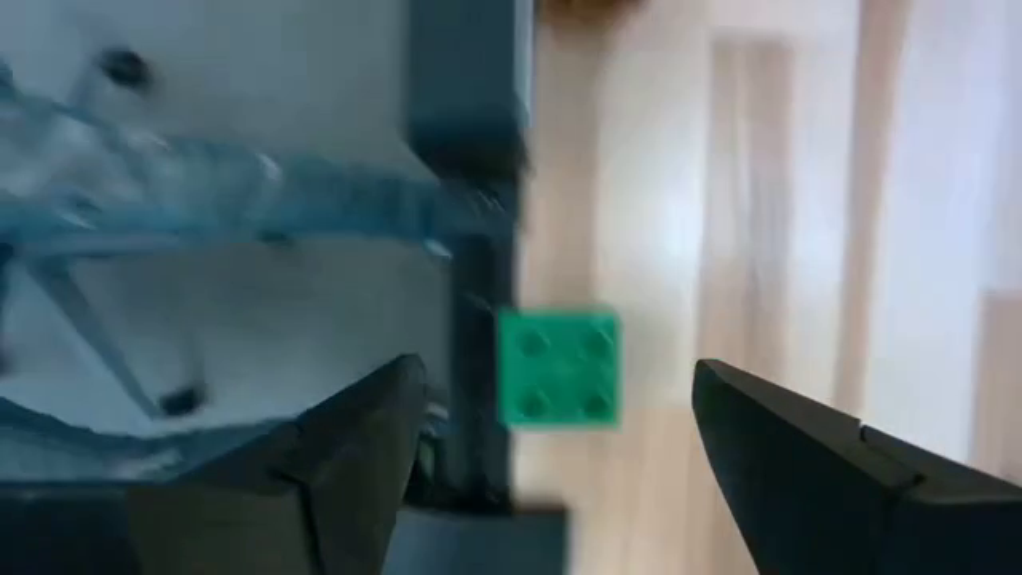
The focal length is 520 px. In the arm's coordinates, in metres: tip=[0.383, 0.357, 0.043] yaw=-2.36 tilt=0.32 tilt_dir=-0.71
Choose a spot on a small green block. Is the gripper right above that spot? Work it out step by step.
Small green block: pixel (556, 368)
Where the gripper would land: (554, 356)
Gap right in the picture ≈ 0.001 m
Gap up in the picture ≈ -0.004 m
Picture right, in the arm's axes = (cos(yaw), sin(yaw)) = (cos(-2.36), sin(-2.36)) = (-0.710, -0.704)
Picture up, in the arm's axes = (-sin(yaw), cos(yaw)) = (0.704, -0.710)
Move = gap right * picture right + gap up * picture up = 0.001 * (-0.710, -0.704) + (-0.004) * (0.704, -0.710) = (-0.004, 0.002) m
Target = tip + move = (0.383, 0.357) + (-0.004, 0.002) = (0.379, 0.359) m
Length of the move = sqrt((-0.004)^2 + 0.002^2) = 0.004 m
Lined up (within 0.02 m)? 0.004 < 0.02, so yes
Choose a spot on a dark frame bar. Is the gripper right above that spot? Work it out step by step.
Dark frame bar: pixel (479, 320)
Where the gripper would land: (554, 356)
Gap right in the picture ≈ -0.022 m
Gap up in the picture ≈ 0.008 m
Picture right, in the arm's axes = (cos(yaw), sin(yaw)) = (cos(-2.36), sin(-2.36)) = (-0.710, -0.704)
Picture up, in the arm's axes = (-sin(yaw), cos(yaw)) = (0.704, -0.710)
Move = gap right * picture right + gap up * picture up = -0.022 * (-0.710, -0.704) + 0.008 * (0.704, -0.710) = (0.021, 0.010) m
Target = tip + move = (0.383, 0.357) + (0.021, 0.010) = (0.404, 0.367) m
Length of the move = sqrt(0.021^2 + 0.010^2) = 0.023 m
Lined up (within 0.02 m)? 0.023 >= 0.02, so no
